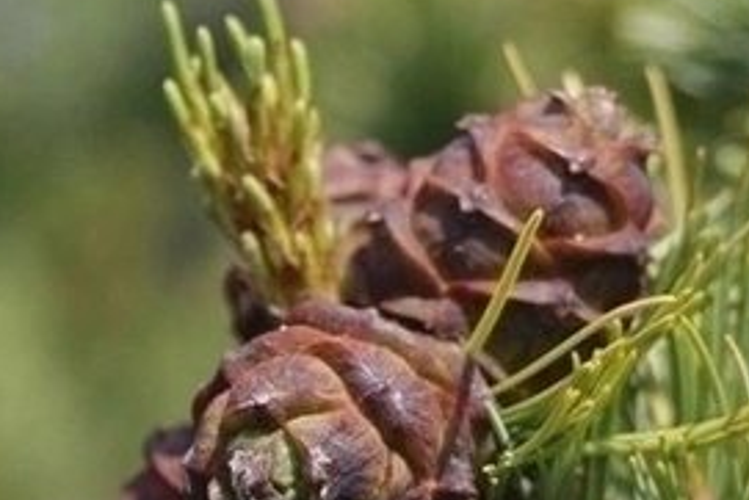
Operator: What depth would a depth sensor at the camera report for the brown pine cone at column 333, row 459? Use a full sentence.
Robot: From the lens, the brown pine cone at column 333, row 459 is about 49.8 cm away.
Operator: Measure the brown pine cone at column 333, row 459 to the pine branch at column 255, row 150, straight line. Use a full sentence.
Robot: The segment joining the brown pine cone at column 333, row 459 and the pine branch at column 255, row 150 has a length of 4.8 cm.
